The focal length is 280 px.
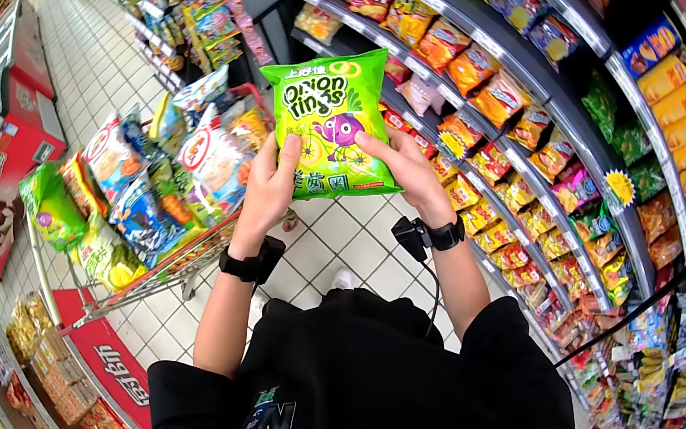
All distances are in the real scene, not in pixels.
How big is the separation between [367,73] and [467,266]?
29.1 centimetres

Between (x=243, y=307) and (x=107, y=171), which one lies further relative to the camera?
(x=107, y=171)

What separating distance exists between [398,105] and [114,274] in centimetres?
117.1

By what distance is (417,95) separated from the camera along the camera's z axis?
99.5 cm

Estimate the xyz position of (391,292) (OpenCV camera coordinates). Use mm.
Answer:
(257, 402, 1410)

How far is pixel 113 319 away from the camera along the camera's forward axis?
4.098ft

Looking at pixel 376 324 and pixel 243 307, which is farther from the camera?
pixel 376 324

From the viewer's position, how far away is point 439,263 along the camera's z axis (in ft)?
1.268

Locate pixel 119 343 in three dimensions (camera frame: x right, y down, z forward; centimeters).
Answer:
(-136.5, 81.3, 118.9)

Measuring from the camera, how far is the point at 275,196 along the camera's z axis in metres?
0.321

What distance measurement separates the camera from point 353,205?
62.18 inches

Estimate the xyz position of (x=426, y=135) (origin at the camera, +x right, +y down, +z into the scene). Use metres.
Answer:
(0.356, -0.330, 1.117)

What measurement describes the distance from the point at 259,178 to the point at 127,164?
0.426 meters

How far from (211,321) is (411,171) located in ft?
1.052

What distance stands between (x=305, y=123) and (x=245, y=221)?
13.8cm

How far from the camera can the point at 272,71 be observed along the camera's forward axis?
31.5 cm

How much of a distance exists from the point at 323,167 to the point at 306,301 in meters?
1.185

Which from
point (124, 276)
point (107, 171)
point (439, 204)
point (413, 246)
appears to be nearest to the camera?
point (439, 204)

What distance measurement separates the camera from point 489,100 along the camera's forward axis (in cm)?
74.0

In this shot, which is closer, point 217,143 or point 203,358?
point 203,358

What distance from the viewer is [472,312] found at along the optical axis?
0.399 m

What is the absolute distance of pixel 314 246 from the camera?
146.7cm

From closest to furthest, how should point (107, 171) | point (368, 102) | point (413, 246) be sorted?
point (368, 102) → point (413, 246) → point (107, 171)
